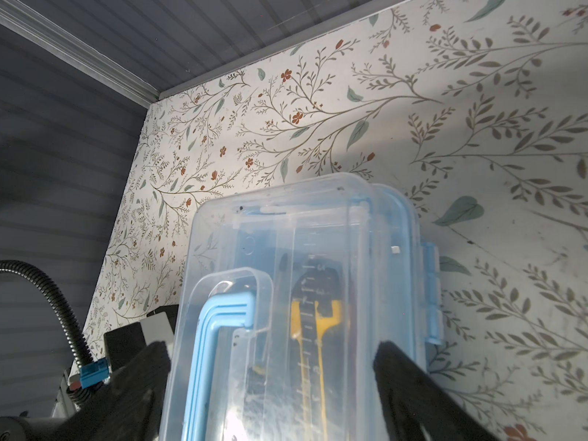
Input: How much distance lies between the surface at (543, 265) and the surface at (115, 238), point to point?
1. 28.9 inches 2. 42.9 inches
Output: 1.
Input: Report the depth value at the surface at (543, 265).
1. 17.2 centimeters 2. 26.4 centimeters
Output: 1.
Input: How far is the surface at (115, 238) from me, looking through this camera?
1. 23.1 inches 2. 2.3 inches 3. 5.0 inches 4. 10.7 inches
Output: 1.
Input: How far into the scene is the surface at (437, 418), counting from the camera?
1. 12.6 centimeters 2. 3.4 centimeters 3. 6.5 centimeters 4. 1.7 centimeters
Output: 3.
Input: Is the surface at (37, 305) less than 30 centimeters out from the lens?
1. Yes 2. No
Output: 2.
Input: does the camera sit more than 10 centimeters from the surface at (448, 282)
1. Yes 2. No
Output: 1.
